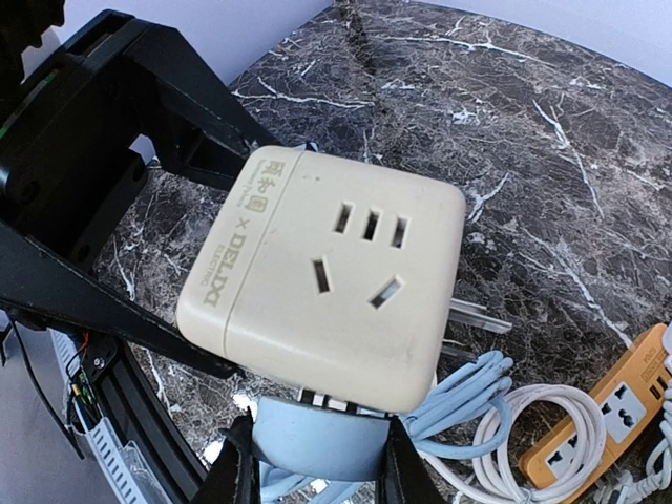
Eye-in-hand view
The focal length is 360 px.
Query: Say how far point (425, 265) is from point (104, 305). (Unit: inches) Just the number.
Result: 3.0
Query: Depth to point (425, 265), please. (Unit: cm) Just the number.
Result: 7.3
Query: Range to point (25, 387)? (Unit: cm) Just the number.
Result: 41.3
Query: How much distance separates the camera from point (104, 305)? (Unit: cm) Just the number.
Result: 7.6
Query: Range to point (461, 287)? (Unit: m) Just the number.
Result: 0.293
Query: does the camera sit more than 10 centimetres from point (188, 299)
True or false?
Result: False
